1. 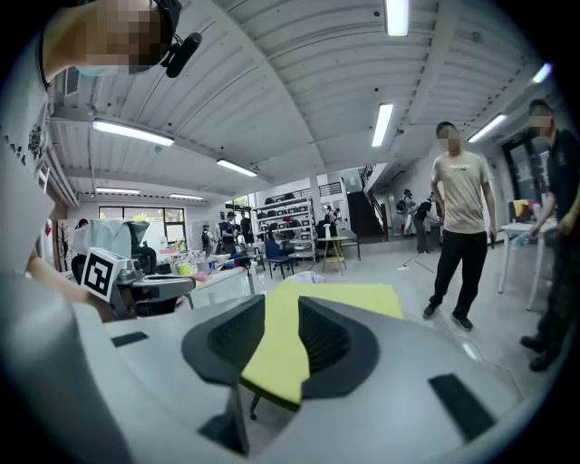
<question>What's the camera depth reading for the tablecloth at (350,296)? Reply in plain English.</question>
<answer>0.55 m, roughly.</answer>
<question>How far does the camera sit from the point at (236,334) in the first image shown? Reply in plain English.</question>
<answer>0.07 m from the camera.</answer>
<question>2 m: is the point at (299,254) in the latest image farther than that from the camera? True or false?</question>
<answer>true</answer>
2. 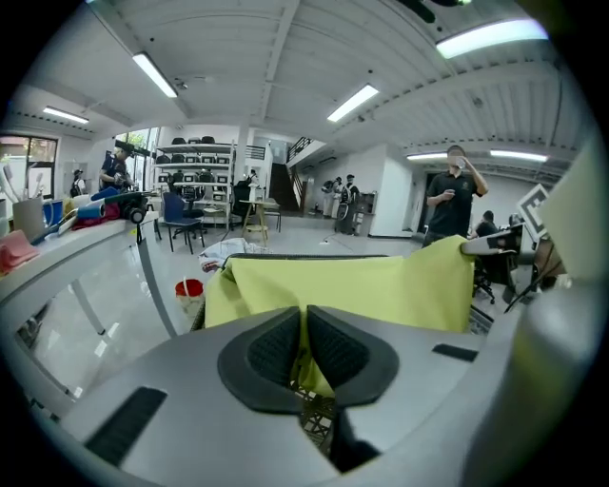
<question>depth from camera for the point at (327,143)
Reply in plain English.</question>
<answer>3.62 m or so.</answer>
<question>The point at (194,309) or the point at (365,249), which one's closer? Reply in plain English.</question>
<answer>The point at (194,309) is closer to the camera.</answer>
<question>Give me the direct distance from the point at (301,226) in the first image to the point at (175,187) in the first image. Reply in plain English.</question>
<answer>About 3.83 m apart.</answer>
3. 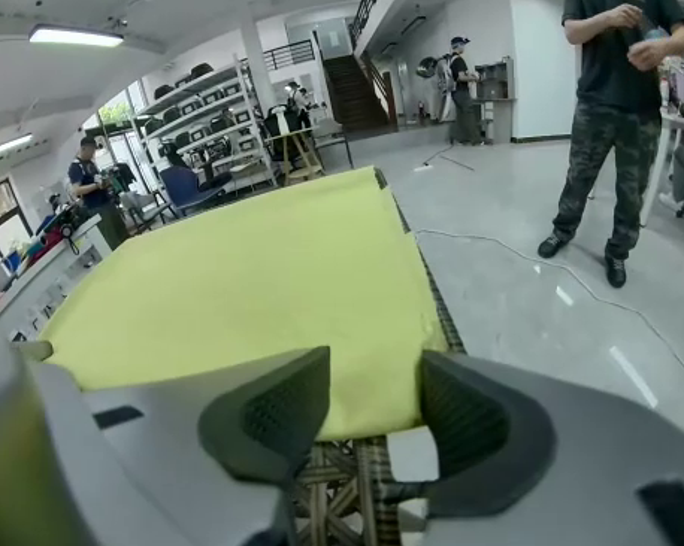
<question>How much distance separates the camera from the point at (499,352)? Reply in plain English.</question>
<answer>Looks like 0.66 m.</answer>
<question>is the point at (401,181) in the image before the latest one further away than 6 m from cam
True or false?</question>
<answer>false</answer>
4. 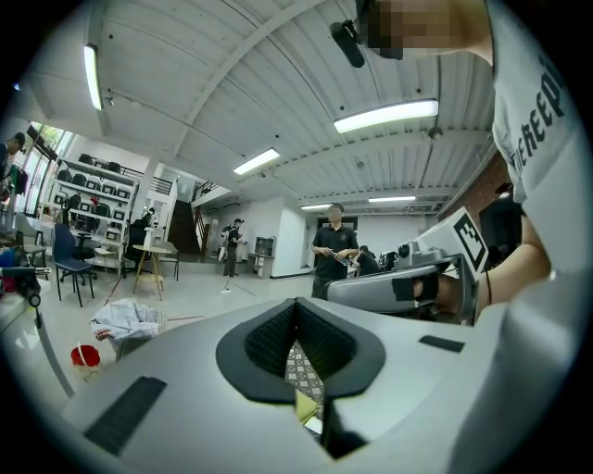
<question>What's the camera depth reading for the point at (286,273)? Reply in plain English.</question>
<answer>Estimated at 4.61 m.</answer>
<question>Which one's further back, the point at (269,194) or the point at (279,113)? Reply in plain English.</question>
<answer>the point at (269,194)</answer>
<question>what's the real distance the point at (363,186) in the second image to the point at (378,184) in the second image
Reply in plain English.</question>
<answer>I get 0.52 m.</answer>
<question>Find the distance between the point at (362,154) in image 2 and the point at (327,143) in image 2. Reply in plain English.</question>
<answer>Estimated: 1.23 m.</answer>
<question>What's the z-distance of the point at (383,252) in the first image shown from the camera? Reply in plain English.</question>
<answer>About 3.23 m.</answer>
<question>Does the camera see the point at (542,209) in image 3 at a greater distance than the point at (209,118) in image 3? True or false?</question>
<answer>false</answer>
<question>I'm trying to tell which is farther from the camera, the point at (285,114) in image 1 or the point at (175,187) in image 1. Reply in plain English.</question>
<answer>That would be the point at (175,187) in image 1.</answer>
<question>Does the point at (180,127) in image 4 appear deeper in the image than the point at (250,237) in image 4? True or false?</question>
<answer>false</answer>
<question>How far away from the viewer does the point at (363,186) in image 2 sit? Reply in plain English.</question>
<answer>4.04 m, roughly.</answer>
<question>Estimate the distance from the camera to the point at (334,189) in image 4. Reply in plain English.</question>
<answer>Around 3.79 m.</answer>
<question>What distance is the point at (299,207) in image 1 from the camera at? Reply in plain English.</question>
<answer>3.84 m, roughly.</answer>
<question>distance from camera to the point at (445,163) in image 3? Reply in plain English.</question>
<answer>About 2.27 m from the camera.</answer>
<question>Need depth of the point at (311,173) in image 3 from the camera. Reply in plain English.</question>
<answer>Depth: 2.13 m.</answer>
